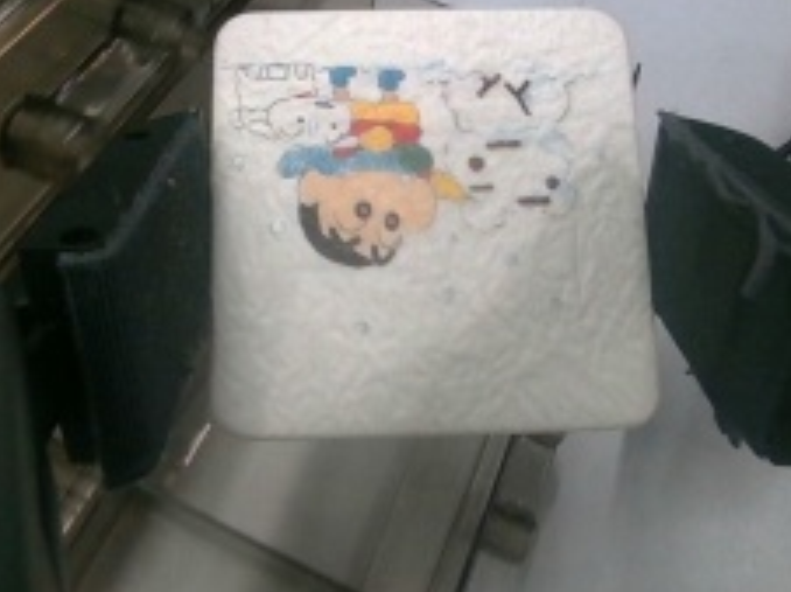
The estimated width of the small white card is 5.3 cm.
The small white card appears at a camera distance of 9.4 cm.
